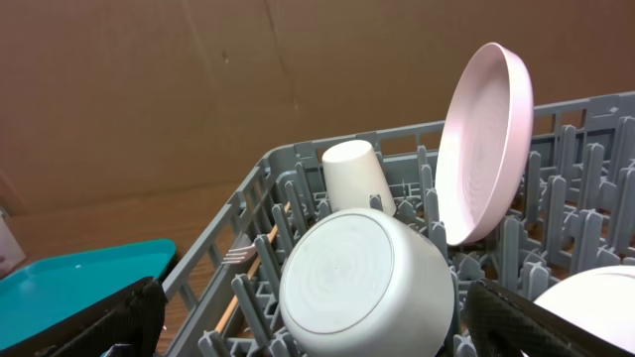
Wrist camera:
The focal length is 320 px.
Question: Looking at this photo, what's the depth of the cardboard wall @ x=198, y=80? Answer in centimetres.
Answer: That's 60.6 cm.

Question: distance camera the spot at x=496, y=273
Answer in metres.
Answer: Estimated at 0.298 m.

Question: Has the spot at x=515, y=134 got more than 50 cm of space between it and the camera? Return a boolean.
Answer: False

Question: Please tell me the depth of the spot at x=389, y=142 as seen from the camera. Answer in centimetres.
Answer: 46.7 cm, roughly.

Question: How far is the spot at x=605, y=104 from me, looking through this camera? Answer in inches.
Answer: 13.9 in from the camera.

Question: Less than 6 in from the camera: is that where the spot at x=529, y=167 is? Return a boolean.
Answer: False

